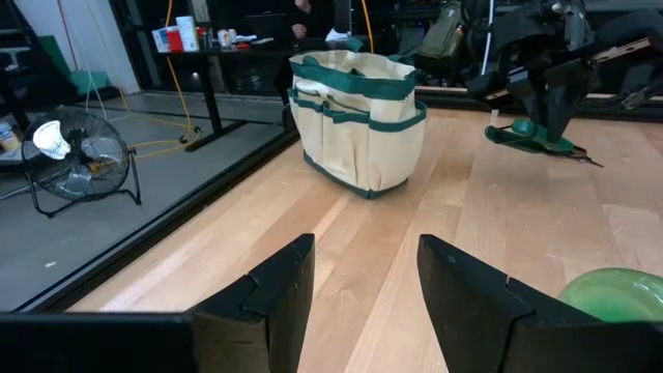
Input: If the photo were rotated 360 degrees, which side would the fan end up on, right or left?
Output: left
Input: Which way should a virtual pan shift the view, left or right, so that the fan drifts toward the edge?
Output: right
